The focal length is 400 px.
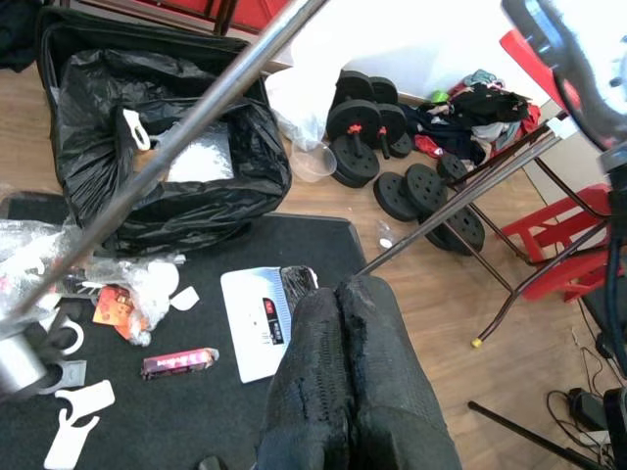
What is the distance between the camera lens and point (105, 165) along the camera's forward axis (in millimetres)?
660

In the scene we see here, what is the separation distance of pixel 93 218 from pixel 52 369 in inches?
9.81

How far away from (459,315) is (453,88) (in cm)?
102.1

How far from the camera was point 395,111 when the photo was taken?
133.0cm

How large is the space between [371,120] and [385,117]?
67 millimetres

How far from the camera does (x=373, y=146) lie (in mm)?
1396

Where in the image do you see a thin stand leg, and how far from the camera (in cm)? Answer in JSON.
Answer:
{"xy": [460, 206], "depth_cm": 63.0}

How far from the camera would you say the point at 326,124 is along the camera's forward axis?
49.40 inches

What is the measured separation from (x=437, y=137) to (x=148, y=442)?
1.438 meters

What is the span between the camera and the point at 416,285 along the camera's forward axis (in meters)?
1.215

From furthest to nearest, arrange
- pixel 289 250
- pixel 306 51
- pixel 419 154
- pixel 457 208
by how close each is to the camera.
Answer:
1. pixel 419 154
2. pixel 306 51
3. pixel 289 250
4. pixel 457 208

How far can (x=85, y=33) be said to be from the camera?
708 mm

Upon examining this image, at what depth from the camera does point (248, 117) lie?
2.880 ft

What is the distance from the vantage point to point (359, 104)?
123.7cm

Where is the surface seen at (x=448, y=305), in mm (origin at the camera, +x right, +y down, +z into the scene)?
(392, 239, 1244)

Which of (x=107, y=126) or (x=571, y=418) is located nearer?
(x=107, y=126)

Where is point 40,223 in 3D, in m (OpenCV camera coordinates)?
(-0.521, -0.009, 0.714)

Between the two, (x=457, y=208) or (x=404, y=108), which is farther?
(x=404, y=108)
